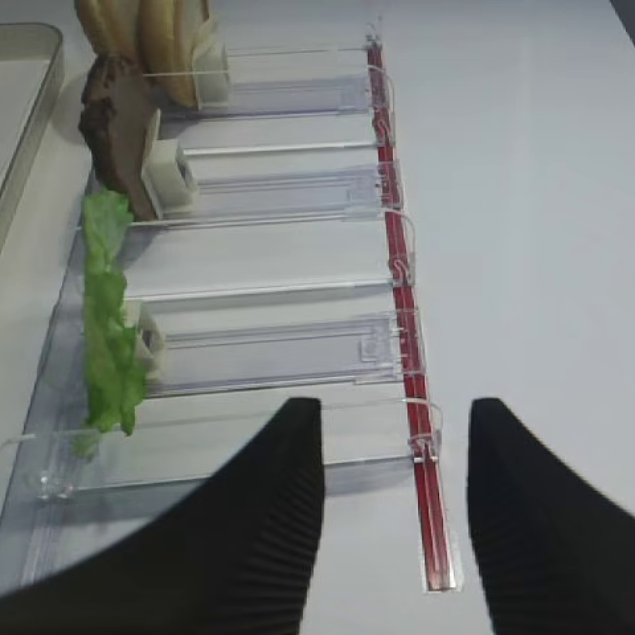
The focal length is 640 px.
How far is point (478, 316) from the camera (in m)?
0.353
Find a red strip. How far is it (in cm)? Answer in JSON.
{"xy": [427, 479], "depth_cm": 29.7}
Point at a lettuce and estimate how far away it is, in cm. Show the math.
Position in the image: (115, 376)
Edge pixels: (110, 192), (116, 425)
Size in the image = sqrt((116 - 110)**2 + (425 - 192)**2) = 233 px
True size ~ 9.6 cm
Depth = focal length * true size / size in the image = 640 * 9.6 / 233 = 26.4 cm
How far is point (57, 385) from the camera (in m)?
0.325
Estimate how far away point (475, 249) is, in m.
0.382
